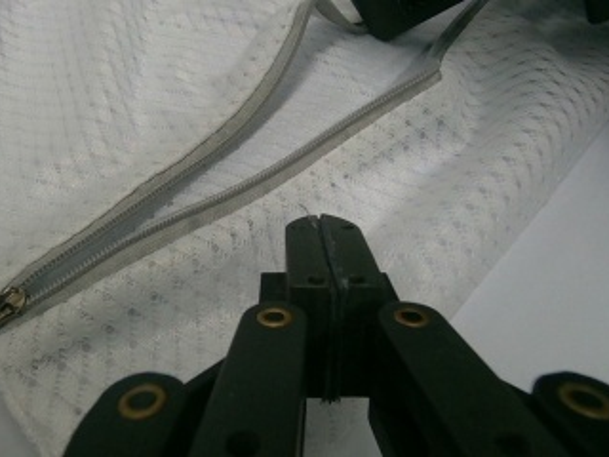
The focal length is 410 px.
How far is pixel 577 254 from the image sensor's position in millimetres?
125

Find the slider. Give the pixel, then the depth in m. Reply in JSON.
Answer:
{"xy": [4, 307], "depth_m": 0.081}

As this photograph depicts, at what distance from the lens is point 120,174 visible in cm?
12.2

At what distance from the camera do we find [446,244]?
0.10m

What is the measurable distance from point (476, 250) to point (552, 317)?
36 mm

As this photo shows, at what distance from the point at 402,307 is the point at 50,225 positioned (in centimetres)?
9.8

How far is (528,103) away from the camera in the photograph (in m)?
0.13

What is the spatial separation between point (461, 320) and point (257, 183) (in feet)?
0.20

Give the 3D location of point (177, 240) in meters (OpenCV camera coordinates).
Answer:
(-0.029, 0.003, 0.093)

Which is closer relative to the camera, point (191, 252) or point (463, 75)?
point (191, 252)

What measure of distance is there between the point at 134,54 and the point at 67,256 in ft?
0.28

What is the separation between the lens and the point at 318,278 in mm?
79

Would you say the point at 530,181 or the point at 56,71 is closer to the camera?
the point at 530,181

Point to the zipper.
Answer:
(187, 197)

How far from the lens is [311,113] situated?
0.453 feet

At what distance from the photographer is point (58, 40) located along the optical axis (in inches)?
5.88

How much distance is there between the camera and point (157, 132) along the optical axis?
5.24 inches

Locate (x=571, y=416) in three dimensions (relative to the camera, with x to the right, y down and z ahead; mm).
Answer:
(35, 25, 57)

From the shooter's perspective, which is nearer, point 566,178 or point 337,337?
point 337,337
